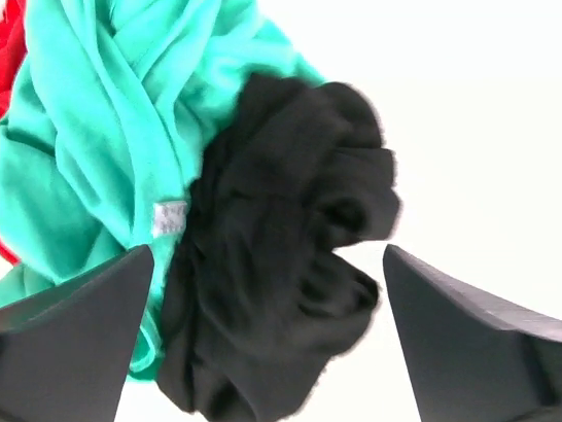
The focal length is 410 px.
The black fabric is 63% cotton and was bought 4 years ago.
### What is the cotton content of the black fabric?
63% cotton

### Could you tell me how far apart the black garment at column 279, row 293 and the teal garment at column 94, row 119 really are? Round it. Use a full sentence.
The estimated distance from the teal garment at column 94, row 119 to the black garment at column 279, row 293 is 11 centimetres.

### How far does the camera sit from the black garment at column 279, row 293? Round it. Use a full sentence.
In this image, the depth of the black garment at column 279, row 293 is roughly 18 centimetres.

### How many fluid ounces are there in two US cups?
There are 16 US fluid ounces in two US cups.

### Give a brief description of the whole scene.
A crumpled black piece of fabric lies next to a bunched teal one on a bright white surface, with a bit of red showing at the left edge. Two dark gripper fingers reach in from the lower left and lower right.

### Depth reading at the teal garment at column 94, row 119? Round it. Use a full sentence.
The range from the camera to the teal garment at column 94, row 119 is 18 centimetres.

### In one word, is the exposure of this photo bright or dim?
Bright

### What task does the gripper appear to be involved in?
It seems to be about to pick up or sort pieces of crumpled fabric.

